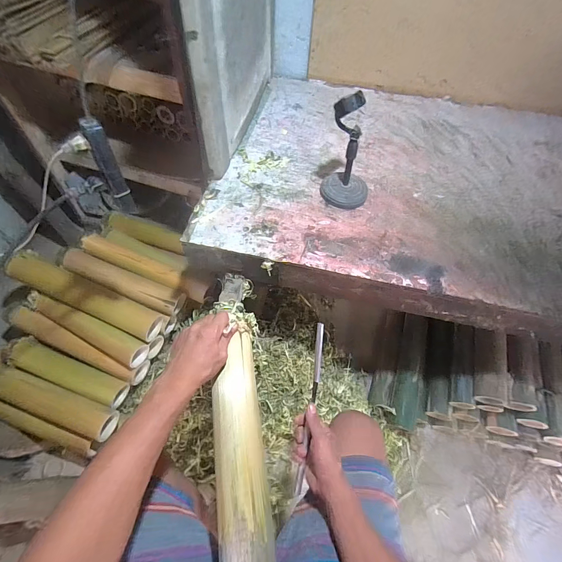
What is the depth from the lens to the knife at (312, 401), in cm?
54.9
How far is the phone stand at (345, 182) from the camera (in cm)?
60.9
